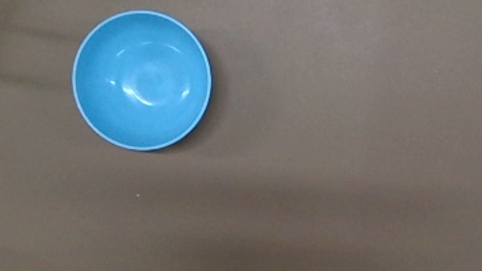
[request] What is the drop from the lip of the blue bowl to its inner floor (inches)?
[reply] 1.3 inches
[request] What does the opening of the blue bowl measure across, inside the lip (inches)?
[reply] 4.7 inches
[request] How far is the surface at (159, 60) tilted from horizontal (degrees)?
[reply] 11°
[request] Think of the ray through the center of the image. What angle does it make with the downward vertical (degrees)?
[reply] 8°
